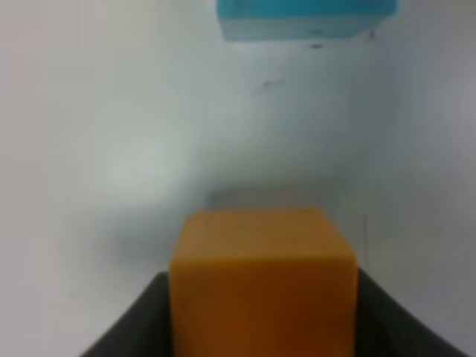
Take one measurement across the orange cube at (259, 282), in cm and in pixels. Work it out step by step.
True size ~ 4.0 cm
Edge pixels: (170, 282), (357, 282)
Size in pixels = 357 - 170 = 187 px
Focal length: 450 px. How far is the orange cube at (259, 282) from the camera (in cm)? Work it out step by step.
Depth = focal length * true size / size in pixels = 450 * 4.0 / 187 = 9.6 cm
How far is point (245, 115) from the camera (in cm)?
14.0
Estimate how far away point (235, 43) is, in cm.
13.6
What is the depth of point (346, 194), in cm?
14.3
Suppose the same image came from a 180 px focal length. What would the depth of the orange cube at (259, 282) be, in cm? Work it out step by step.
Depth = focal length * true size / size in pixels = 180 * 4.0 / 187 = 3.9 cm
